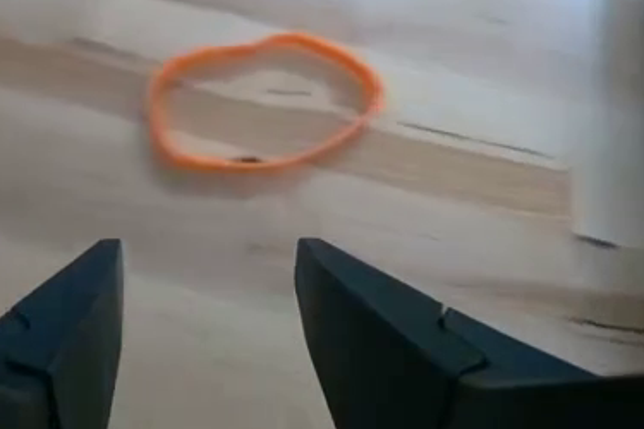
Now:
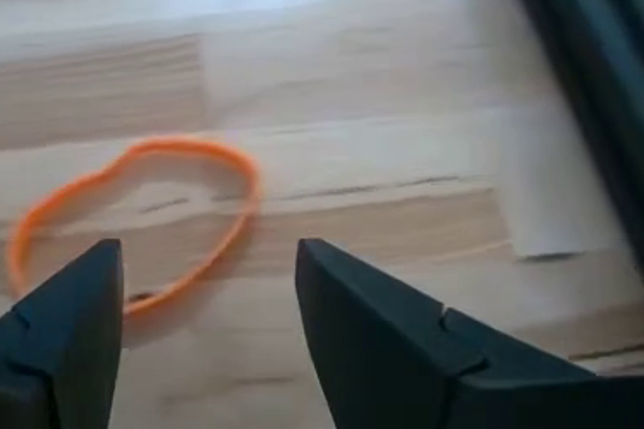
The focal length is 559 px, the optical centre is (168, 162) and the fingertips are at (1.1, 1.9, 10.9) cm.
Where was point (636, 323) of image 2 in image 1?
out of view
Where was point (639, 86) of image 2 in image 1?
out of view
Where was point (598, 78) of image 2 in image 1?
out of view
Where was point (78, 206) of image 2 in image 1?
[214, 68]
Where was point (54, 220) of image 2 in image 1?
[190, 73]
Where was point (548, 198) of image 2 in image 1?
[612, 195]
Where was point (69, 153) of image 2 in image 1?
[217, 20]
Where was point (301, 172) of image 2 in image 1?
[412, 104]
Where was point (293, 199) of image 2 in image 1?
[400, 124]
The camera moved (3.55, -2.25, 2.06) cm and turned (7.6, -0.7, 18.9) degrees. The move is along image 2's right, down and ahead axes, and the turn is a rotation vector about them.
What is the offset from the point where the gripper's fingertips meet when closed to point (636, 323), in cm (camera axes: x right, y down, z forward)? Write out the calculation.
Same point in image 1: out of view, so can't triangulate
Depth by eye ≈ 12.8 cm
Right of the camera ≈ 10.9 cm
Down from the camera ≈ 3.7 cm
Offset = (right, down, depth) - fingertips = (10.9, 3.7, 12.8) - (1.1, 1.9, 10.9) = (9.8, 1.8, 1.9) cm
If I closed now, would that point be between the fingertips? no
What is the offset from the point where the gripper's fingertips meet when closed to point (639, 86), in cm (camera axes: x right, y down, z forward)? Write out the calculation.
Same point in image 1: out of view, so can't triangulate
Depth by eye ≈ 13.4 cm
Right of the camera ≈ 11.5 cm
Down from the camera ≈ -1.8 cm
Offset = (right, down, depth) - fingertips = (11.5, -1.8, 13.4) - (1.1, 1.9, 10.9) = (10.4, -3.7, 2.5) cm
If I closed now, would that point be between the fingertips? no
